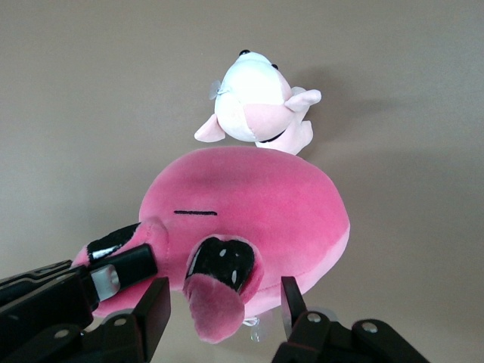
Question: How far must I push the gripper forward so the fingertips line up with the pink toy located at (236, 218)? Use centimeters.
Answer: 3.0cm

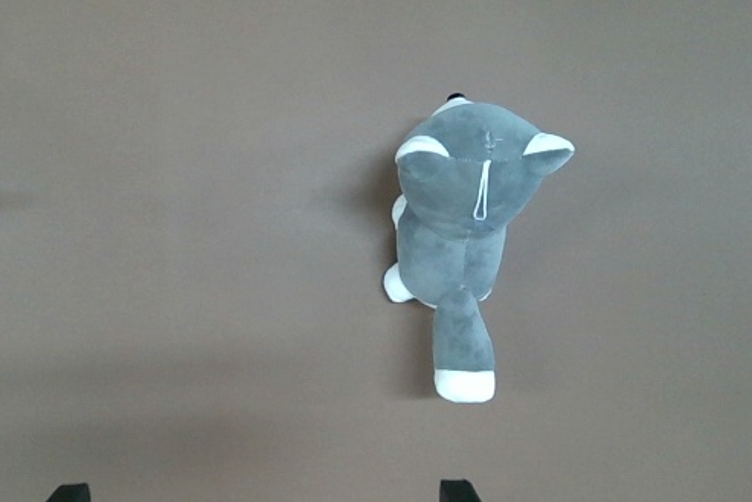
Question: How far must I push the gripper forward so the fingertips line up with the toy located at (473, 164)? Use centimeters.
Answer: 30.7cm

